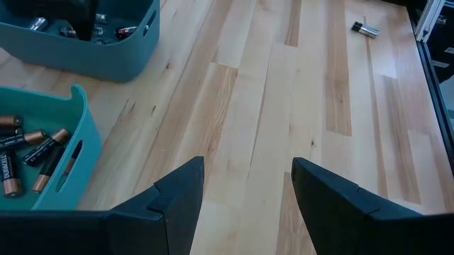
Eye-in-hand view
Q: How much do the fingers need to go left or right to get in line with the darker teal bin at (112, 62) (centimeters)?
A: 14.9 to the left
Q: Is the gap between the fingertips and the copper-topped battery at (35, 156) smaller than 10 centimetres?
A: No
Q: Along the line the hand is pointing, how far ahead of the fingertips does the darker teal bin at (112, 62) lie (centimeters)?
A: 18.5
